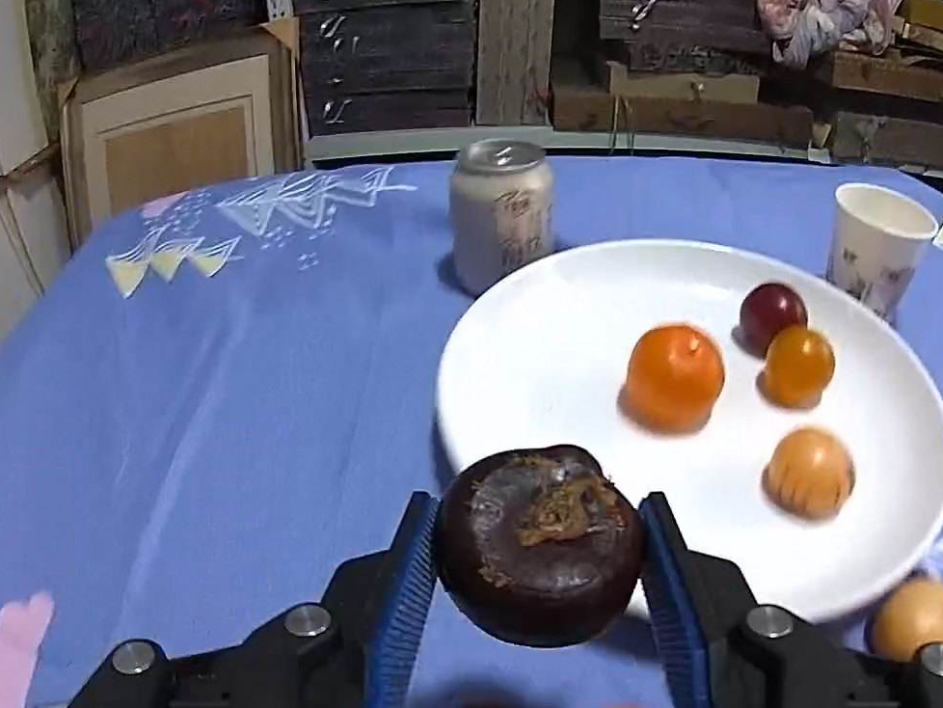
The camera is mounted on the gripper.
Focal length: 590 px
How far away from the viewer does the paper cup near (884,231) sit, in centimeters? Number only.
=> 29.8
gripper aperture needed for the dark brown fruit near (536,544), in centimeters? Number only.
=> 3.9
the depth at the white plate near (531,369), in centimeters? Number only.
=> 30.7
